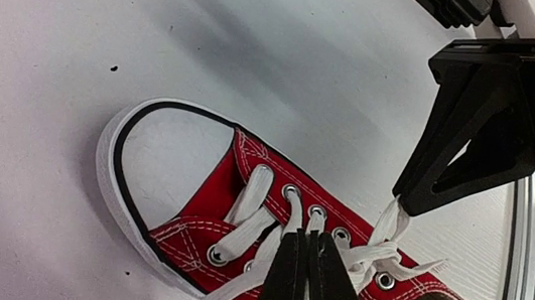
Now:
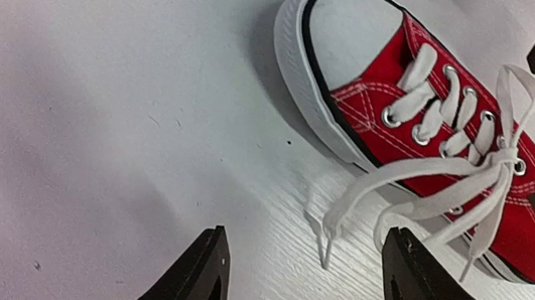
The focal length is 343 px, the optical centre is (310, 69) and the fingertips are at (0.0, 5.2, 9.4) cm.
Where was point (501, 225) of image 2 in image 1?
out of view
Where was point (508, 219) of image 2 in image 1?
out of view
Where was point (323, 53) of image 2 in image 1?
[138, 192]
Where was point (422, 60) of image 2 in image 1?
[254, 187]
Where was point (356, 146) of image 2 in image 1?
[188, 282]
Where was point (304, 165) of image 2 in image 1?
[146, 294]
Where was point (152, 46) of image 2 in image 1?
out of view
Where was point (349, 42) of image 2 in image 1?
[165, 178]
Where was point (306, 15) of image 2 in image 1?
[118, 150]
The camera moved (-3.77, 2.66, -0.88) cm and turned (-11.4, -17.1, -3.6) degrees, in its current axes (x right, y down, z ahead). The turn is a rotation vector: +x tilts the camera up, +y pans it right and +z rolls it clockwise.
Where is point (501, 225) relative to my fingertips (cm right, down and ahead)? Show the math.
Match in image 1: out of view, so can't triangulate
Estimated depth ~ 14.3 cm
Right of the camera ~ 9.6 cm
Down from the camera ~ 7.9 cm
Offset = (right, down, depth) - fingertips = (9.6, 7.9, 14.3) - (0.0, 5.2, 9.4) = (9.6, 2.7, 4.9) cm
Would the fingertips close on that exact spot? no
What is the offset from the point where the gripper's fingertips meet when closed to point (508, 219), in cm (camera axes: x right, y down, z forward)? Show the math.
Match in image 1: out of view, so can't triangulate
Estimated depth ~ 14.3 cm
Right of the camera ~ 10.0 cm
Down from the camera ~ 7.6 cm
Offset = (right, down, depth) - fingertips = (10.0, 7.6, 14.3) - (0.0, 5.2, 9.4) = (10.0, 2.4, 4.9) cm
Would the fingertips close on that exact spot? no
